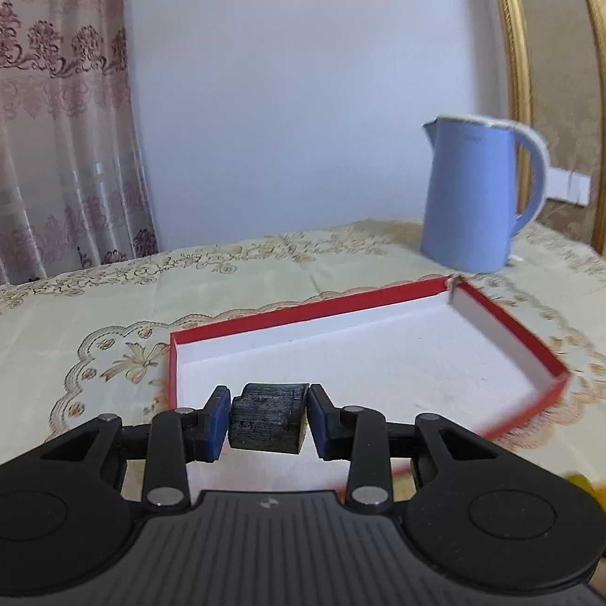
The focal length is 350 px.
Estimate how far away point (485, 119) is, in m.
0.368
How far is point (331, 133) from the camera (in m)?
1.024
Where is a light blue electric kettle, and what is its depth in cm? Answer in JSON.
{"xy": [471, 222], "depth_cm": 43.2}
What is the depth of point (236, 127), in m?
1.067
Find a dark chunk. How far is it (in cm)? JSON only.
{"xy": [267, 415], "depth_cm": 13.5}
